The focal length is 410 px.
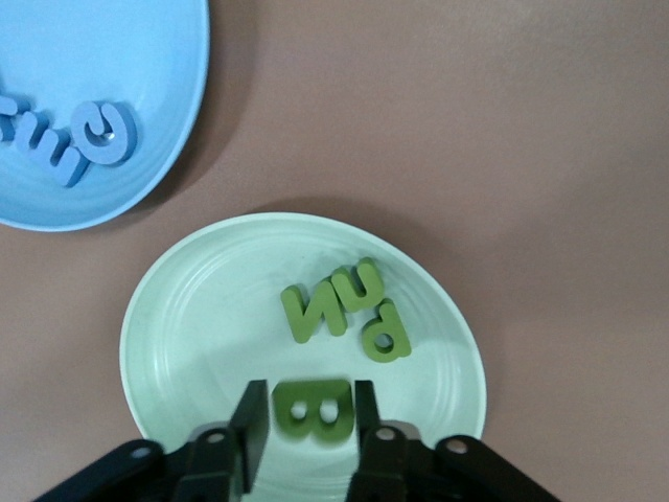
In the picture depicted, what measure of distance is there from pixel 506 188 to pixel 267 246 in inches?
4.87

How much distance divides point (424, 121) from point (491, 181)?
4.3 centimetres

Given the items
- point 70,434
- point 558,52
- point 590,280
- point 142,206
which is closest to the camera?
point 558,52

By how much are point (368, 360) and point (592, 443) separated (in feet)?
0.44

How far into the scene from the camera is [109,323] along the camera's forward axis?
255mm

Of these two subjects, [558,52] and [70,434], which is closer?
[558,52]

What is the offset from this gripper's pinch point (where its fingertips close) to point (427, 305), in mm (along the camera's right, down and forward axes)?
(56, -33, 39)

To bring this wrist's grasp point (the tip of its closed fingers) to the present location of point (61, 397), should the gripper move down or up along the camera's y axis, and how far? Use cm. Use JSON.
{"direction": "down", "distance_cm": 4.2}

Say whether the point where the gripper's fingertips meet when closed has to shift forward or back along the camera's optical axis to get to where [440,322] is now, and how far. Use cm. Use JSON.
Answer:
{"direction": "forward", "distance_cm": 3.8}

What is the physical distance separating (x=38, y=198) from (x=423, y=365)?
23.2 cm

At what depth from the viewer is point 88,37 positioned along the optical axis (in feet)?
0.67

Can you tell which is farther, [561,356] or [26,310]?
[26,310]

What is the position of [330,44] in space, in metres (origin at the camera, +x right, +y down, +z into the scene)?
(-0.003, -0.098, 0.190)

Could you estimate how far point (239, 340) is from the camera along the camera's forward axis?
23.9 centimetres

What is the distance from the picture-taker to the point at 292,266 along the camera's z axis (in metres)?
0.22

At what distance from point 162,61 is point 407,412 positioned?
228 mm

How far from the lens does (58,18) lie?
0.20m

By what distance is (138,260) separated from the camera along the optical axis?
239mm

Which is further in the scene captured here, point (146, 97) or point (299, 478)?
point (299, 478)

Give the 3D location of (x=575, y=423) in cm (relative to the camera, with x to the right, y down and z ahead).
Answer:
(13.4, 9.5, 22.4)

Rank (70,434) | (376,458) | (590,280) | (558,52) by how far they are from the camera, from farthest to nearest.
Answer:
(70,434), (590,280), (558,52), (376,458)

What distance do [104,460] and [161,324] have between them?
135mm

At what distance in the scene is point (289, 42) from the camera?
7.59 inches

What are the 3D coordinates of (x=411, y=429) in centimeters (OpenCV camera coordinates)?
(3.1, 7.3, 16.7)

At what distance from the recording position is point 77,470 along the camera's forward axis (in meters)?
0.30

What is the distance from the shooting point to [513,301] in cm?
21.0

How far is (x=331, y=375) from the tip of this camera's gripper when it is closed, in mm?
73
